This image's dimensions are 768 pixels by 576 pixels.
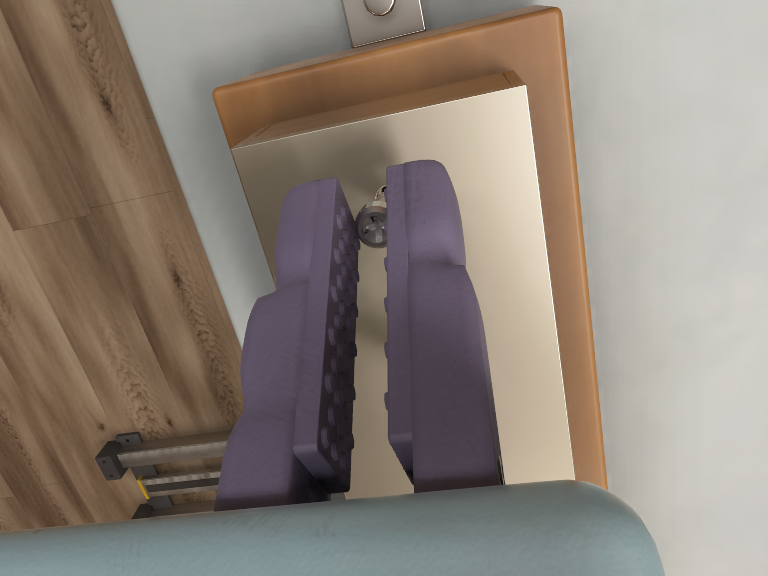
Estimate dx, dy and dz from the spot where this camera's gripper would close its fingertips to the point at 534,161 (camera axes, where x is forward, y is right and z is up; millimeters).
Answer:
(15, 31, 10)

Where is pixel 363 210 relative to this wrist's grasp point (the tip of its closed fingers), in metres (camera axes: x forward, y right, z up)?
(0.001, -0.006, -0.002)

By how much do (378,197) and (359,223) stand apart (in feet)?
0.05

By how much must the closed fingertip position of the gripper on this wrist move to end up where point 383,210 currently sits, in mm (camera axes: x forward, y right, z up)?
(0, -2, -2)

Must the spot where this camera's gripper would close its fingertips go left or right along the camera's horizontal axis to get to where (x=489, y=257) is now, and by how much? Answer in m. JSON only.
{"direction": "right", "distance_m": 0.023}

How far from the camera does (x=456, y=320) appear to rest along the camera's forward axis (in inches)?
3.34

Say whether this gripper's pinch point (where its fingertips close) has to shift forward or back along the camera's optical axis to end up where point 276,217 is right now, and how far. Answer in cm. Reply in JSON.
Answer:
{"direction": "forward", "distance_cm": 2.6}

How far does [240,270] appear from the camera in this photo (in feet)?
0.75

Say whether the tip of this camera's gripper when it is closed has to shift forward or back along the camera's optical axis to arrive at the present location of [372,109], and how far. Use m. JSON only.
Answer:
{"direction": "forward", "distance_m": 0.026}

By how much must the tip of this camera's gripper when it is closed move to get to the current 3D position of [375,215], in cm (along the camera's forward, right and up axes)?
(0.0, -0.3, -0.3)

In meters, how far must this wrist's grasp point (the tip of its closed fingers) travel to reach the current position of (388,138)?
0.02

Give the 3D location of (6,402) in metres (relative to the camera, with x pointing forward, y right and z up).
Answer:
(1.411, -0.882, -0.267)

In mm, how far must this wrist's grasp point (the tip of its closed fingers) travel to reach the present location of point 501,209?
32

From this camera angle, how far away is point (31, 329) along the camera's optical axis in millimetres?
1313

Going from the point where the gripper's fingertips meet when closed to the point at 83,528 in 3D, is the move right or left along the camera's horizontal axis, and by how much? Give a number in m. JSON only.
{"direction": "left", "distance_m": 0.034}

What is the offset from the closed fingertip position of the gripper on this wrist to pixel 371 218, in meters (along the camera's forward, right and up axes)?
(0.001, -0.004, -0.004)

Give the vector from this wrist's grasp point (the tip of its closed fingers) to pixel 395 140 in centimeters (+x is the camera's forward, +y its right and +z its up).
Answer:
(1.6, 0.1, 1.5)

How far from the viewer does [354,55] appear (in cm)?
15.4
